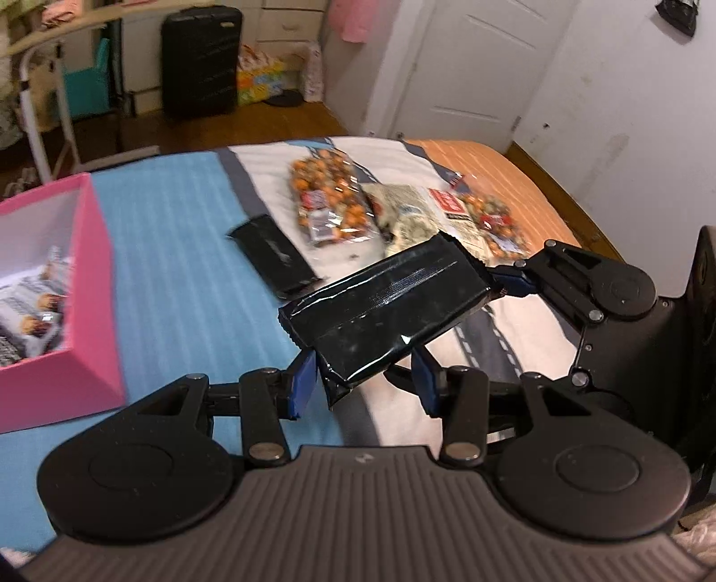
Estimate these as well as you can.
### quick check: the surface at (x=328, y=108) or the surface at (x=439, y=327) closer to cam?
the surface at (x=439, y=327)

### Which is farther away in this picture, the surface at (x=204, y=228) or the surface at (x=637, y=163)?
the surface at (x=637, y=163)

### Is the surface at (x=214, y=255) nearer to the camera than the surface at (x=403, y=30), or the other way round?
the surface at (x=214, y=255)

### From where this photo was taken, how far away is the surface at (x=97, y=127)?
101.7 centimetres

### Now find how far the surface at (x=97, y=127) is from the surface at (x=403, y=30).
136.9 centimetres

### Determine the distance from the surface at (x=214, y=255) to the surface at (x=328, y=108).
154.4 centimetres

